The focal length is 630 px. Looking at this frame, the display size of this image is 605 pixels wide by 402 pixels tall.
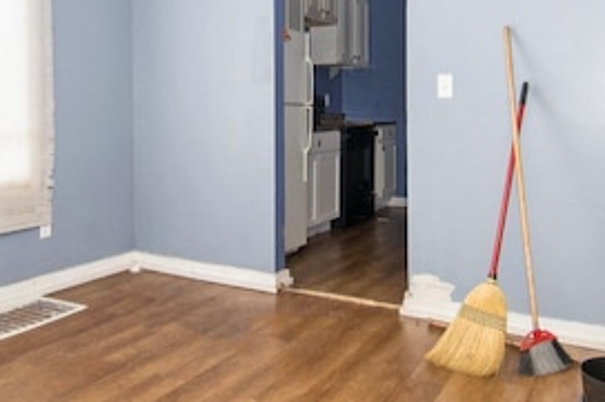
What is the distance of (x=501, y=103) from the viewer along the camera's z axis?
3186mm

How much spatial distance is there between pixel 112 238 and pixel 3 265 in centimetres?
82

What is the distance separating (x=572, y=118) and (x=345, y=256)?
6.83 feet

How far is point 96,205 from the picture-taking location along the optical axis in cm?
404

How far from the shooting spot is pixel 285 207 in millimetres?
4337

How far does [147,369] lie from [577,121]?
226 centimetres

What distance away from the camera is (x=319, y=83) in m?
6.73

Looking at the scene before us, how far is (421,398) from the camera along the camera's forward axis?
256 centimetres

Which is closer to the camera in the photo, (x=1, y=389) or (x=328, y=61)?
(x=1, y=389)

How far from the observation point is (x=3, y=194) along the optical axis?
339cm

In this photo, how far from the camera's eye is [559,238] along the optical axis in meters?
3.14

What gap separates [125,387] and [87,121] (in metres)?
1.91

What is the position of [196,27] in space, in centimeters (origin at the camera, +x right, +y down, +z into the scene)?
(-69, -114, 398)

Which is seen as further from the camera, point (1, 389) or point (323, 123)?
point (323, 123)

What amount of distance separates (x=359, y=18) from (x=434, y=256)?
366 centimetres

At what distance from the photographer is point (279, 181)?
155 inches

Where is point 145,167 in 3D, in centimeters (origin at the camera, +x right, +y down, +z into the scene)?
(-108, -24, 428)

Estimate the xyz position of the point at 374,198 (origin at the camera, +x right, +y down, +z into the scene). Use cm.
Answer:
(69, -5, 626)

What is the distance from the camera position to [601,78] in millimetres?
2990

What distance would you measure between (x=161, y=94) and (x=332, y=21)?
7.32 feet
